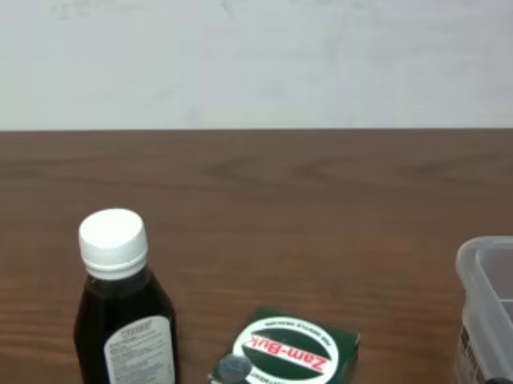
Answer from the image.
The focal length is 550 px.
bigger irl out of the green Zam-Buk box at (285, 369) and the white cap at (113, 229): the green Zam-Buk box
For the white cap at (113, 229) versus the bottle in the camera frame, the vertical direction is up.
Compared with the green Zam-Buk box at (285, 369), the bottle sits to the left in the photo.
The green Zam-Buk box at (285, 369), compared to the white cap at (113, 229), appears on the right side in the image.
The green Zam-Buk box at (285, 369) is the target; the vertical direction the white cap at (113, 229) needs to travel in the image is down.
